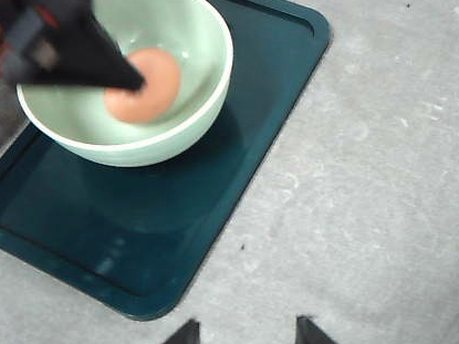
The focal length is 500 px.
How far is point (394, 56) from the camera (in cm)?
37.6
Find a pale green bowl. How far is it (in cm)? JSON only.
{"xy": [144, 13], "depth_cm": 34.2}
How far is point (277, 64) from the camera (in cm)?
37.5
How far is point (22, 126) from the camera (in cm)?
36.9
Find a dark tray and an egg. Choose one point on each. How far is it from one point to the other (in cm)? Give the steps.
Dark tray: pixel (127, 235), depth ~ 32.2 cm
Egg: pixel (142, 105), depth ~ 32.7 cm
Difference across the image ~ 8.5 cm
Depth difference = 32.7 - 32.2 = 0.5 cm
Distance = sqrt(difference across the image**2 + depth difference**2) = sqrt(8.5**2 + 0.5**2) = 8.5 cm
